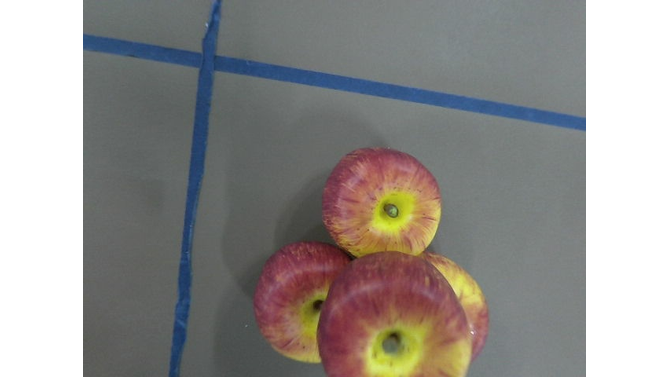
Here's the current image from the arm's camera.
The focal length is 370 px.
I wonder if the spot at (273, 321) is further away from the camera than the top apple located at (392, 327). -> Yes.
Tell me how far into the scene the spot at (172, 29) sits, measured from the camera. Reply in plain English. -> 24.9 cm from the camera.
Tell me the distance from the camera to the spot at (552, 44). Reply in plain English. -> 28.4 cm.
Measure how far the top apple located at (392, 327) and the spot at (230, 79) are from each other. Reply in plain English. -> Best guess: 19.2 cm.
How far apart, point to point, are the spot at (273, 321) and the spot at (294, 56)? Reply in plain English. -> About 18.0 cm apart.
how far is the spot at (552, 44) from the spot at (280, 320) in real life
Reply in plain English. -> approx 28.8 cm
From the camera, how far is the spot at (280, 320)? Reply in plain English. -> 22.6 cm.
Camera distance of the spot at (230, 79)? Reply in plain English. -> The spot at (230, 79) sits about 25.6 cm away.
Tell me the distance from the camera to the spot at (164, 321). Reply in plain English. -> Roughly 26.7 cm.
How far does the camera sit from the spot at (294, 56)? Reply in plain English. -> 25.9 cm.
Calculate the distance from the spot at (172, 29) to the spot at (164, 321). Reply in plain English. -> I'd say 20.6 cm.
